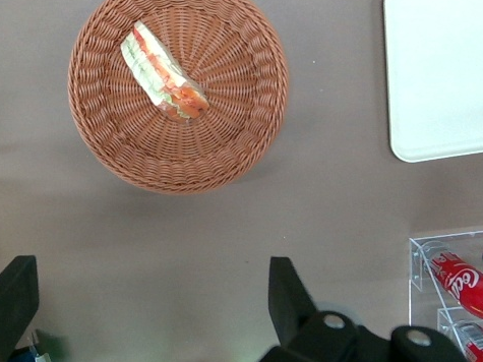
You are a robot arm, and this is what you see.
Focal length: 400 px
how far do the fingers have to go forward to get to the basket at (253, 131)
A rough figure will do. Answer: approx. 39 centimetres
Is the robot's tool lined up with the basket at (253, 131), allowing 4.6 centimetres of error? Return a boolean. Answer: false
